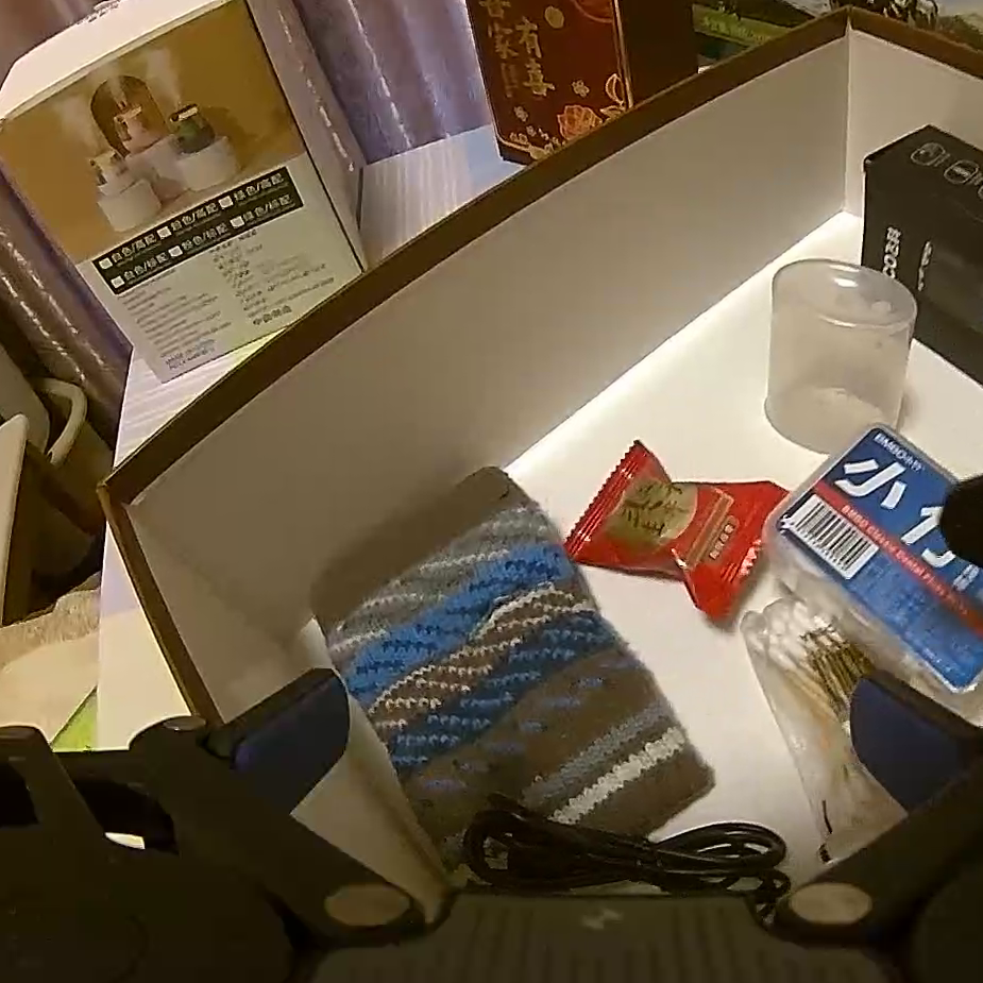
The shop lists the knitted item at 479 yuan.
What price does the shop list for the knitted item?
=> The knitted item is listed at 479 yuan.
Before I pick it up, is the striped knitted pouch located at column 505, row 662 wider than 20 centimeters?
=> No.
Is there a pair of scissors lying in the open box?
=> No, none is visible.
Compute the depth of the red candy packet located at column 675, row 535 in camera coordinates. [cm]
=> 25.5
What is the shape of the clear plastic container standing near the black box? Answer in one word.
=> Cylindrical
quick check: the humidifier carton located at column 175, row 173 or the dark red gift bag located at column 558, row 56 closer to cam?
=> humidifier carton
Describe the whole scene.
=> A gripper reaches over an open box with a white interior that holds a striped knitted item, a red wrapped packet, a blue-labelled plastic case, cotton swabs, a clear container, a black box and a coiled black cable. Outside the box, a carton with a product picture and a dark red package with gold decoration stand near a purplish curtain.
